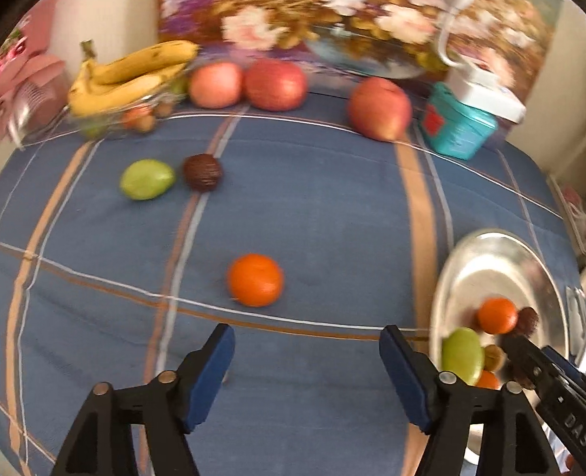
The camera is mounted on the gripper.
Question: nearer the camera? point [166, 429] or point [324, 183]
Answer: Point [166, 429].

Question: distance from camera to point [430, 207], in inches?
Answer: 8.7 inches.

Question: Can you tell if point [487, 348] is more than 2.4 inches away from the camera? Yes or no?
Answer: Yes.

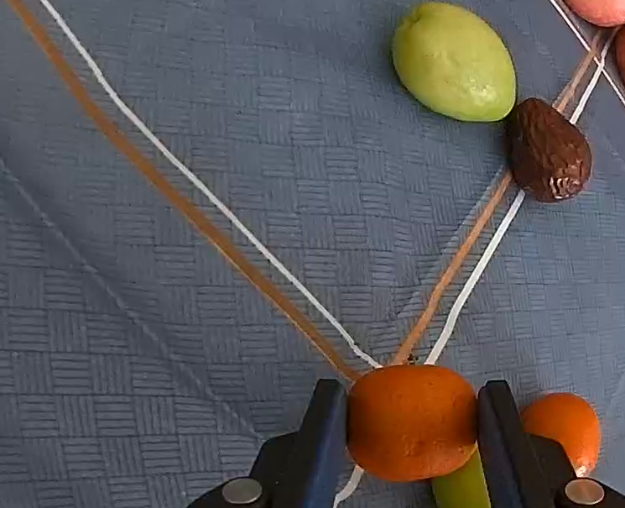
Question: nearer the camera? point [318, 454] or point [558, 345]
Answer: Point [318, 454].

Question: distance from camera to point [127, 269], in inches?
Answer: 5.2 inches.

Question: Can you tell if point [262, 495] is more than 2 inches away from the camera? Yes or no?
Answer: Yes.

